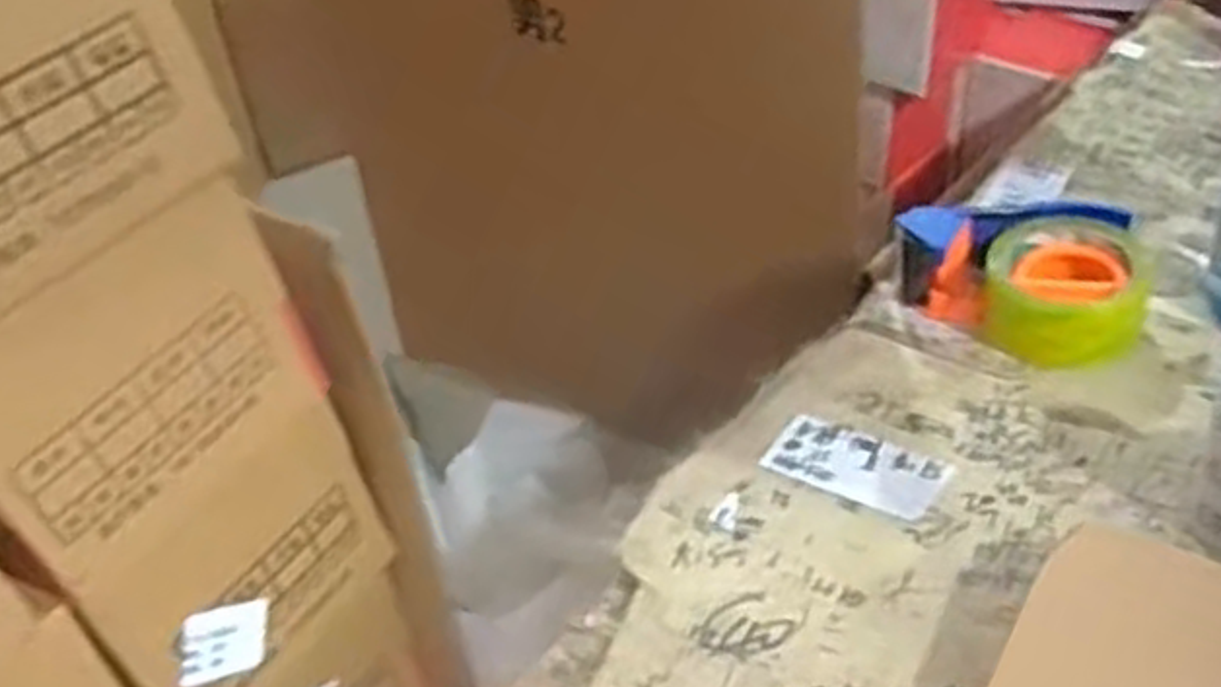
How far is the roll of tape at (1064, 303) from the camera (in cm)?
76.3
